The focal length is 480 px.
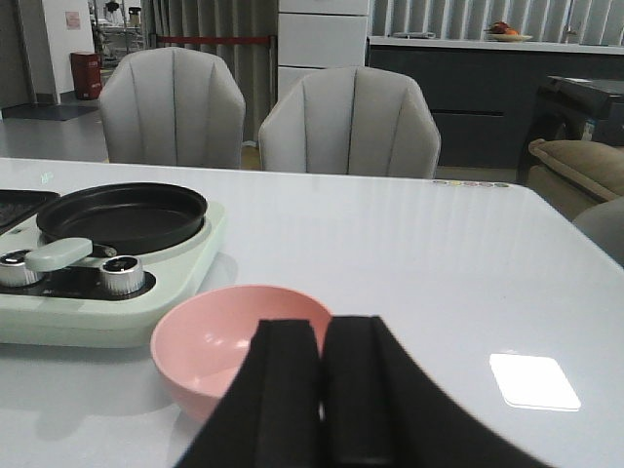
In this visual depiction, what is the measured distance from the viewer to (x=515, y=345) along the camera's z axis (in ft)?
1.438

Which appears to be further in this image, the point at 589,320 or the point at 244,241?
the point at 244,241

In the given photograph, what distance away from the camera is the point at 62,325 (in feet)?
1.197

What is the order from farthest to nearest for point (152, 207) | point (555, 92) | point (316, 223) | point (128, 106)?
point (555, 92)
point (128, 106)
point (316, 223)
point (152, 207)

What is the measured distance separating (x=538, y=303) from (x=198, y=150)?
149.1 cm

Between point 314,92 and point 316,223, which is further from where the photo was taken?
point 314,92

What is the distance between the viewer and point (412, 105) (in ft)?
4.124

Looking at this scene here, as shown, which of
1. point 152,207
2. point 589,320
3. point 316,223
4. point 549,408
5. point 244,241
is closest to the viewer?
point 549,408

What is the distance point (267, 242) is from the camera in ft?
2.046

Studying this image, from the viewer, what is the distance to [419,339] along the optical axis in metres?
0.442

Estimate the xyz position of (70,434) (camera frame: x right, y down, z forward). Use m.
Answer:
(-0.162, 0.144, 0.329)

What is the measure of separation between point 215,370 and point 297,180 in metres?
0.536

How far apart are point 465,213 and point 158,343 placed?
1.803 feet

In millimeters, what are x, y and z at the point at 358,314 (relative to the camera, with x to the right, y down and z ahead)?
(48, 90, 470)

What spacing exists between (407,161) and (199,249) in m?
0.893

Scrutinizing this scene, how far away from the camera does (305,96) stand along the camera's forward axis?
4.361ft

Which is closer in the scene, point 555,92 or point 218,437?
point 218,437

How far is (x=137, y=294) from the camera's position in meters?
0.381

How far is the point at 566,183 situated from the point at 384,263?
1092mm

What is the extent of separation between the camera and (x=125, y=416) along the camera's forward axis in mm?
345

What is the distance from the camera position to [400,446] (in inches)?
2.91

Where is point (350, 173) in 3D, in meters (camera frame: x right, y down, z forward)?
(0.117, -0.142, 1.366)

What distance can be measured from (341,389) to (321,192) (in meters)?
0.735
